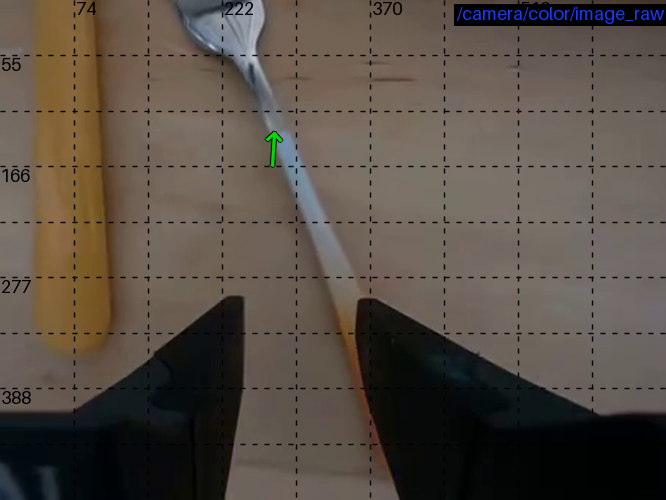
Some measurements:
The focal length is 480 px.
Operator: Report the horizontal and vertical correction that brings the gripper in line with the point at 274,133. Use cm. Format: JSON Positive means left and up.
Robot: {"left_cm": 0.7, "up_cm": 4.0}
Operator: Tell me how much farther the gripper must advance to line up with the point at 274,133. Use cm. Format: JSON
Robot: {"value_cm": 2.5}
